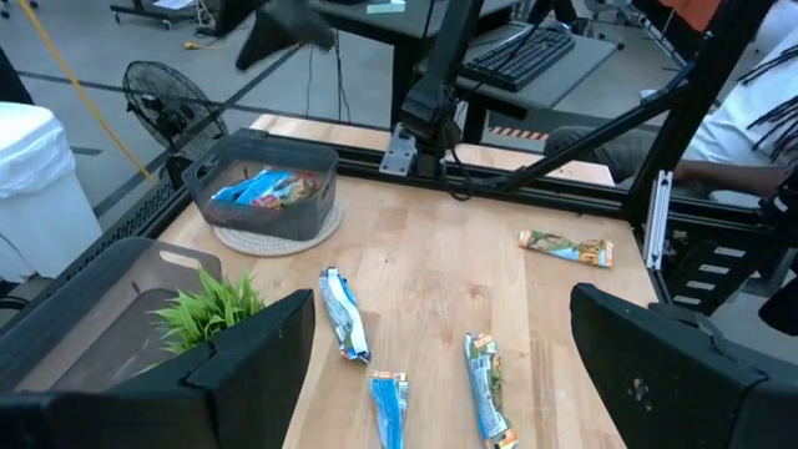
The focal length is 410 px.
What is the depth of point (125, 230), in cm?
58.2
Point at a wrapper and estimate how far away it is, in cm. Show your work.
Pixel: (591, 251)
Edges: (518, 241), (611, 254)
Span in the image = sqrt((611 - 518)**2 + (254 - 241)**2) = 94 px
Actual span ~ 14.2 cm
Distance = focal length * actual span / span in the image = 410 * 14.2 / 94 = 61.9 cm
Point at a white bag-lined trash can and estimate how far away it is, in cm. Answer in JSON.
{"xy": [48, 220], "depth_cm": 135.3}
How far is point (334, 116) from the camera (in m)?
2.691
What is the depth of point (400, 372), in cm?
45.4
